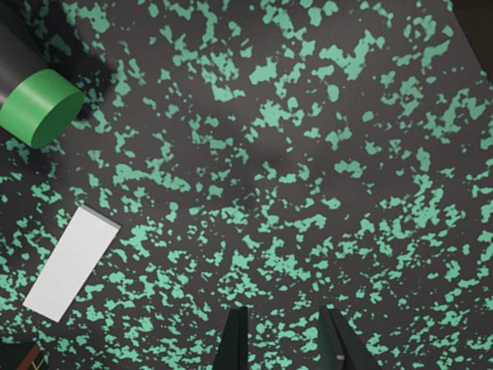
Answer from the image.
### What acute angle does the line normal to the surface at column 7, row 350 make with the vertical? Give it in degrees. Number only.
90

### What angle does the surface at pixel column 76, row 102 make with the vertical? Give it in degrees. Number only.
0

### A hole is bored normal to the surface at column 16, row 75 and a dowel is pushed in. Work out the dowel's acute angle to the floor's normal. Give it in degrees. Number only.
50

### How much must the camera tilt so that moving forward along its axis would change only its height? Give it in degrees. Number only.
23

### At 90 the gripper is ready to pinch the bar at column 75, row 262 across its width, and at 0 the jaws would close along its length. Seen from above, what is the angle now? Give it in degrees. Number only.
53

